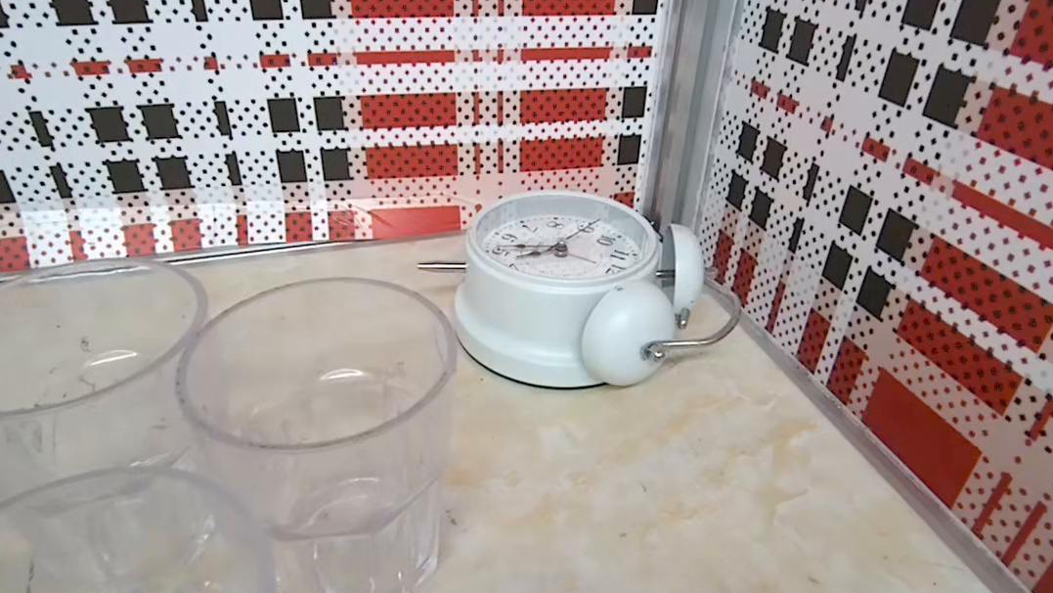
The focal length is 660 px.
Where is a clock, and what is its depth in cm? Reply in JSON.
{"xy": [569, 314], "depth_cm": 31.7}
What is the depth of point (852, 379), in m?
0.401
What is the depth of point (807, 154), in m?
0.411
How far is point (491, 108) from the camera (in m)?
0.484
